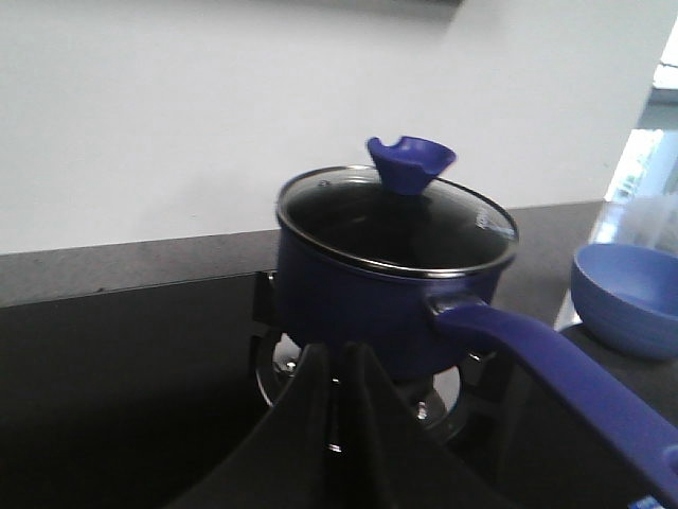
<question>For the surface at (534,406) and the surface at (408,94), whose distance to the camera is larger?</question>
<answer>the surface at (408,94)</answer>
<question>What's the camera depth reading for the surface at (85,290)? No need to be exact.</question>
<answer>486 mm</answer>
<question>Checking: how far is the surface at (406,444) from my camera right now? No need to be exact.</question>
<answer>68 mm</answer>
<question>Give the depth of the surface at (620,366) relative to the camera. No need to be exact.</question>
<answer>479 mm</answer>
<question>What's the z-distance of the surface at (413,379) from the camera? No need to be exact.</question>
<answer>342 mm</answer>
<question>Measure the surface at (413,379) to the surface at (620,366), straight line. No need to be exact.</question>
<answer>249 mm</answer>
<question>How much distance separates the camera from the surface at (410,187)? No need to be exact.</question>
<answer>339 mm</answer>
